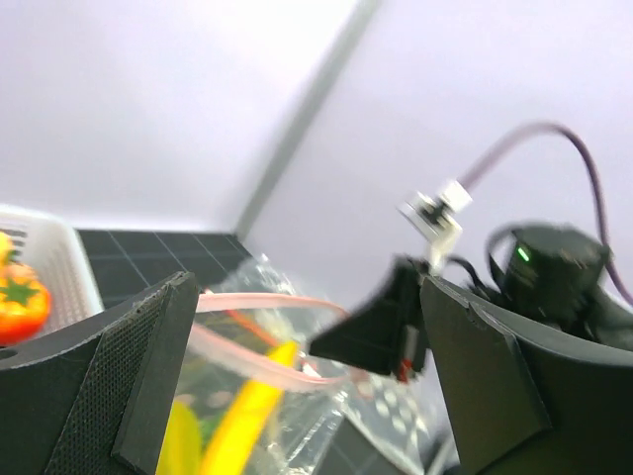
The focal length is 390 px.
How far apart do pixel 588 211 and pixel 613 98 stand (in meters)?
0.195

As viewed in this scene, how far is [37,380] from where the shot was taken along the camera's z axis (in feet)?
0.211

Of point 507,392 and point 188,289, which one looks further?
point 188,289

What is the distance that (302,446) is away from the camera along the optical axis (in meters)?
0.554

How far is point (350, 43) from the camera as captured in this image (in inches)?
36.21

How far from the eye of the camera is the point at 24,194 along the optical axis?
2.060ft

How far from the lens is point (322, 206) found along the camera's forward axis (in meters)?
0.971

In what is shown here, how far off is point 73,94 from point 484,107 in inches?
28.78

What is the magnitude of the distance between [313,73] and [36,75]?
58.3 cm

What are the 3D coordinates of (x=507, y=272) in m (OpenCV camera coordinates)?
(0.148, 0.026, 0.300)

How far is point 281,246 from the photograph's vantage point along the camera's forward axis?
3.410 feet

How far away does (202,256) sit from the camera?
0.850 metres

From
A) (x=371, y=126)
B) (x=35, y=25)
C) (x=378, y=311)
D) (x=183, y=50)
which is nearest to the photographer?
(x=378, y=311)

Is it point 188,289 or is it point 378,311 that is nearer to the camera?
point 188,289

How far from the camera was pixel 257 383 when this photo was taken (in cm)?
34.1

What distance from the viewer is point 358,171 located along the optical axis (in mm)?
919

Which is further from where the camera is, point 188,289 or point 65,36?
point 65,36

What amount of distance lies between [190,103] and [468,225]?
0.602 metres

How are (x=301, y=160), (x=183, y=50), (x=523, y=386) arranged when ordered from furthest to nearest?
(x=301, y=160)
(x=183, y=50)
(x=523, y=386)

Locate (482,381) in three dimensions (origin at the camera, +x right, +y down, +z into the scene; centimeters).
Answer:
(4.0, 3.4, 9.3)

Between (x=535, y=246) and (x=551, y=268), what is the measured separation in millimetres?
18

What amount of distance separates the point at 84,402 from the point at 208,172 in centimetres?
86.2

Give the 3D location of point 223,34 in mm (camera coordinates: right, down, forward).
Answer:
(-174, -379, 711)
